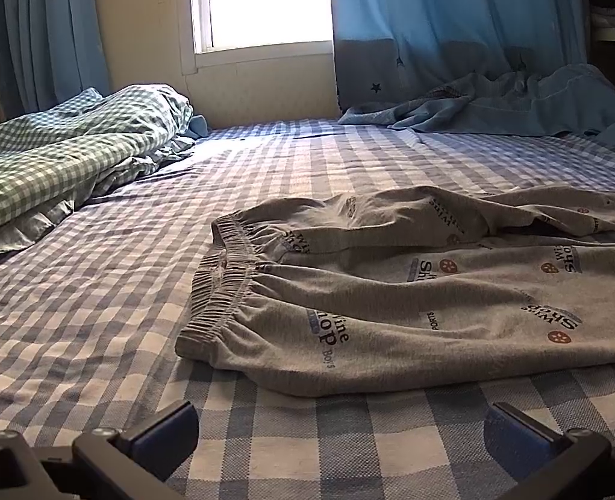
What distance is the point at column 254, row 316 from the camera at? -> Roughly 28.6 cm.
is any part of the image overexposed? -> yes, the window is blown out white
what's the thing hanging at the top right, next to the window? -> a blue curtain
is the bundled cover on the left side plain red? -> no, it's green and white checked
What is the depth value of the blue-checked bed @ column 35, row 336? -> Roughly 32.9 cm.
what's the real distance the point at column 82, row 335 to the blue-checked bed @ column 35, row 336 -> Roughly 5.5 cm.
